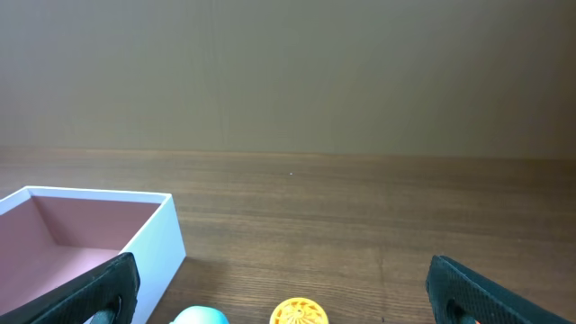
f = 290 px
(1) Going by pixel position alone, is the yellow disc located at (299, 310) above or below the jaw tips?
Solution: Below.
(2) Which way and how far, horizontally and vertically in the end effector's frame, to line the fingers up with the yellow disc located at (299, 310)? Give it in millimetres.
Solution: Right 12 millimetres and down 162 millimetres.
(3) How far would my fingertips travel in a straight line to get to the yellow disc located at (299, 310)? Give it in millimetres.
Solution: 197 millimetres.
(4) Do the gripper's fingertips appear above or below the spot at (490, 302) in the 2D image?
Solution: Above.
